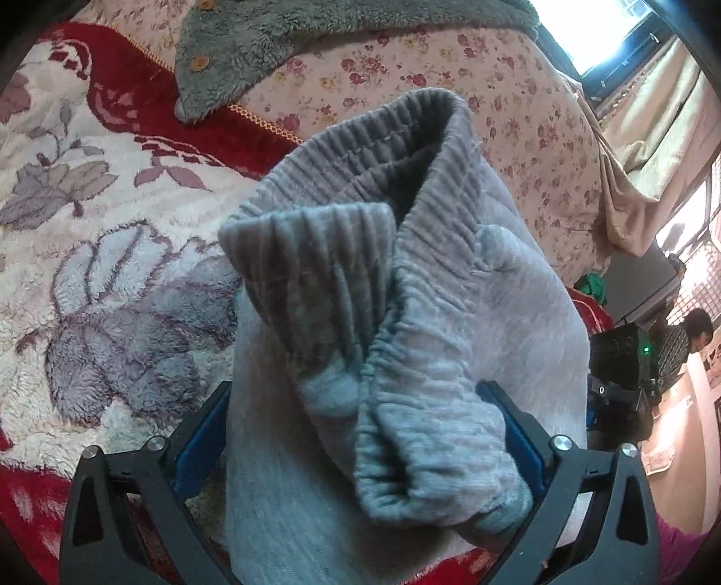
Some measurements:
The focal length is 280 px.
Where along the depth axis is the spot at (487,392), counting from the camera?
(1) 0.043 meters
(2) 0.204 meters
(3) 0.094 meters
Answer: 3
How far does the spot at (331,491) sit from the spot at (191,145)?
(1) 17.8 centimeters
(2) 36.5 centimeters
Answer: 2
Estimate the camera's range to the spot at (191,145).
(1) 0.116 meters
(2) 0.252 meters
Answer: 2
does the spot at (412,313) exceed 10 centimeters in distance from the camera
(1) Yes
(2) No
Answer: 2
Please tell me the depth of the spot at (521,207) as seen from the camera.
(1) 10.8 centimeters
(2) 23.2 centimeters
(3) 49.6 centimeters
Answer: 3
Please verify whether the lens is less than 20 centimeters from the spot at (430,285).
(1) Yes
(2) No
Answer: 1
